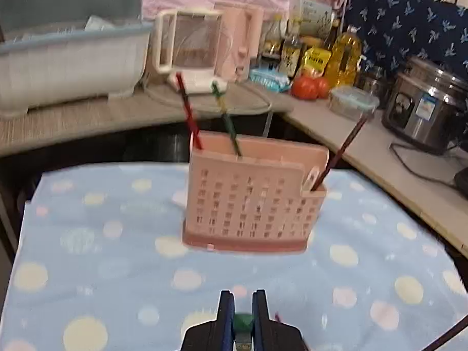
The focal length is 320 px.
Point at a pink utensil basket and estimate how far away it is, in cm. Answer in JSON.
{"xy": [255, 202], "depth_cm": 40.4}
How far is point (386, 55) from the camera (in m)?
1.121
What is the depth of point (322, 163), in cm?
44.0
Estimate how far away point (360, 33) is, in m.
1.173
